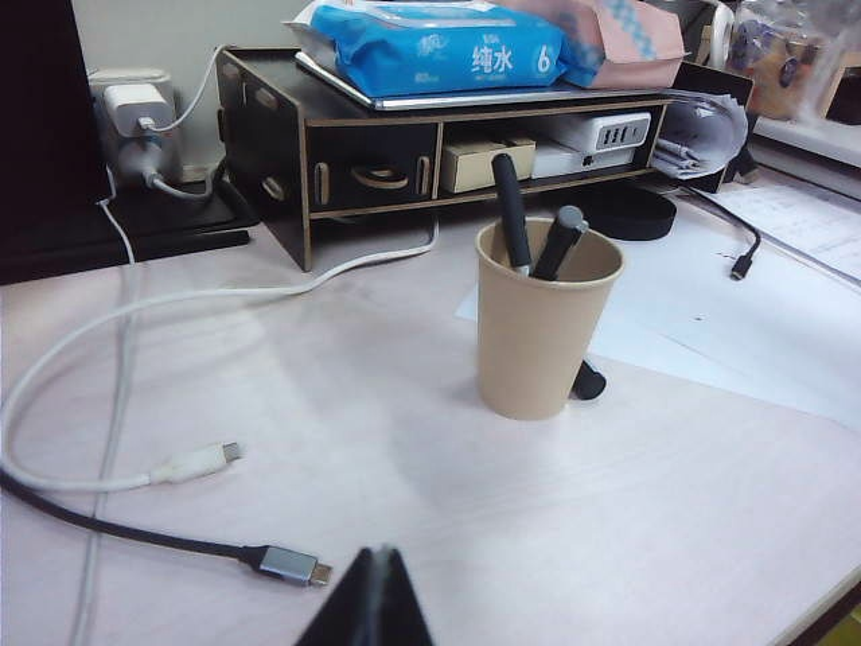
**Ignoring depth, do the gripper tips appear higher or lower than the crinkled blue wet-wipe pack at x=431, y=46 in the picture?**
lower

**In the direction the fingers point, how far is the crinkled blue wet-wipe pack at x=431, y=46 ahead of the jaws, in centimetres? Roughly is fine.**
40cm

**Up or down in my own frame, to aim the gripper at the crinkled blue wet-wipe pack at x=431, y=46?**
up

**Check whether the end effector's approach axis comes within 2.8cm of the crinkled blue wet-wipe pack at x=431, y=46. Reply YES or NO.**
NO

